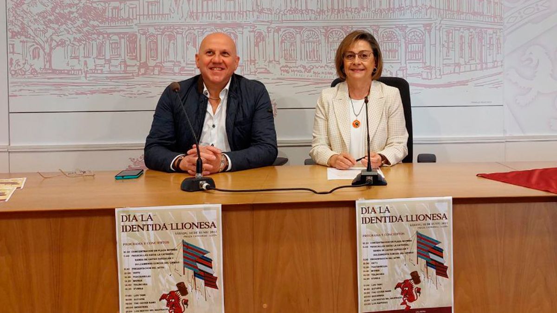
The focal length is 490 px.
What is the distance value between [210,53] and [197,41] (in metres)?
0.80

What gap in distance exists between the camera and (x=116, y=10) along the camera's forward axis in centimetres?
309

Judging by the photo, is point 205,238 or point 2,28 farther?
point 2,28

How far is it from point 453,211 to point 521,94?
2.16 metres

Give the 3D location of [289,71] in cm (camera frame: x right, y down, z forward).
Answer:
(7, -55, 317)

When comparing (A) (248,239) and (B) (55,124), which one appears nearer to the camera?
(A) (248,239)

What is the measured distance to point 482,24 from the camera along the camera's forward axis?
3.18 metres

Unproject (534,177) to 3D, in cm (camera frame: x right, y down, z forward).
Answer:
(91, 8, 175)

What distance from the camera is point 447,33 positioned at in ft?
10.4

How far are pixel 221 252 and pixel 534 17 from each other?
2826mm

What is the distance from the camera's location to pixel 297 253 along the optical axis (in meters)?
1.47

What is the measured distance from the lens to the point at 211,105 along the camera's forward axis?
97.2 inches

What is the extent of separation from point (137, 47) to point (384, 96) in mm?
1611

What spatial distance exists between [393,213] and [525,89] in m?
2.29

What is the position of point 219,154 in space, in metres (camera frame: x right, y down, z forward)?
(-0.25, -0.01, 2.06)

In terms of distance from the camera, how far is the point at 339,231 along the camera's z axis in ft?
4.85

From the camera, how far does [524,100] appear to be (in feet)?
10.8

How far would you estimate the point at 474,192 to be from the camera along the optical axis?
156 centimetres

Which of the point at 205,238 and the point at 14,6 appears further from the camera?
the point at 14,6

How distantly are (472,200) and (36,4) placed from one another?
2.85 m

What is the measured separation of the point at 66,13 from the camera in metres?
3.09
